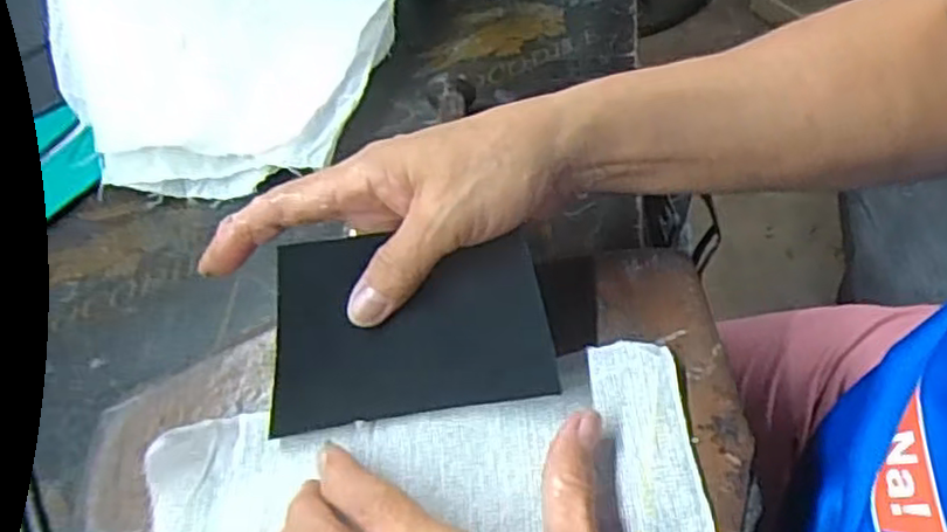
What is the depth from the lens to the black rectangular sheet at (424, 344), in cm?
32.7
